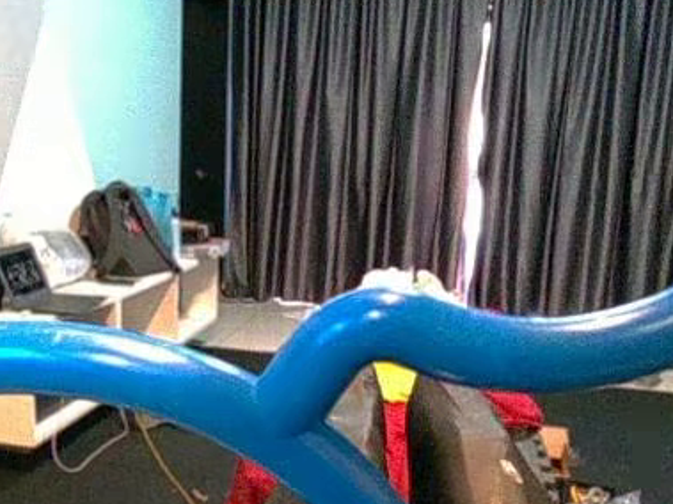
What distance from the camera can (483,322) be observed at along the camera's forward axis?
0.06 m

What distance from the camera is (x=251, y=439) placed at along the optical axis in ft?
0.20

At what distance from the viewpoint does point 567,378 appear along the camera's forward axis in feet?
0.21

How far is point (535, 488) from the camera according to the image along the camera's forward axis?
2.77 inches

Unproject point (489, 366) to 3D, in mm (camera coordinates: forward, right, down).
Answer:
(58, 13, 9)

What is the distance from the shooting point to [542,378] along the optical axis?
0.06 m

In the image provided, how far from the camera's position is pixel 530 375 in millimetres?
62

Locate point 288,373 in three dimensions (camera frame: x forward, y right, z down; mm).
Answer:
(59, -4, 10)

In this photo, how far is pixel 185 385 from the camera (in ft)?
0.20

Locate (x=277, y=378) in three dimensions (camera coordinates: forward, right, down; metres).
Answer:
(0.060, -0.005, 0.011)

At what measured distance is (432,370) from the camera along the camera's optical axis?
0.06 meters

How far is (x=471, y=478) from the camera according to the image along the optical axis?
6.9 cm
